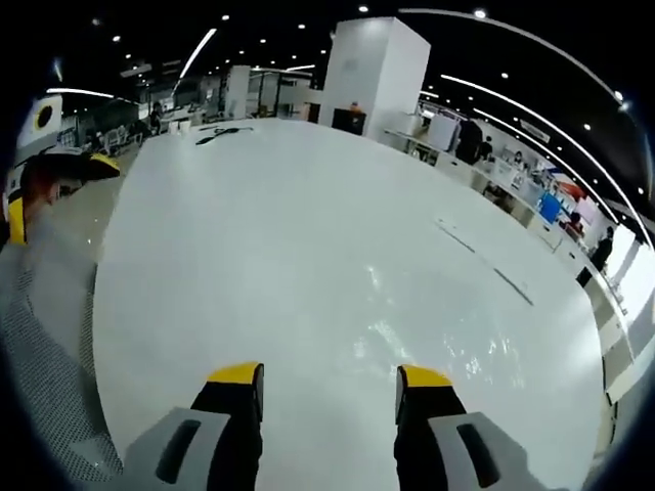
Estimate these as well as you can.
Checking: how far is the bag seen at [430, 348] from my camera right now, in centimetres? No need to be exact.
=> The bag seen at [430, 348] sits about 19 cm away.
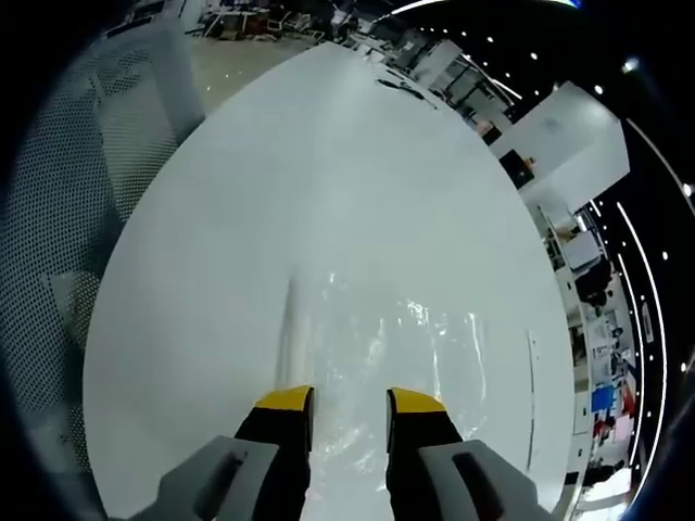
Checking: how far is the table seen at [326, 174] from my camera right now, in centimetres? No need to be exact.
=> The table seen at [326, 174] sits about 23 cm away.
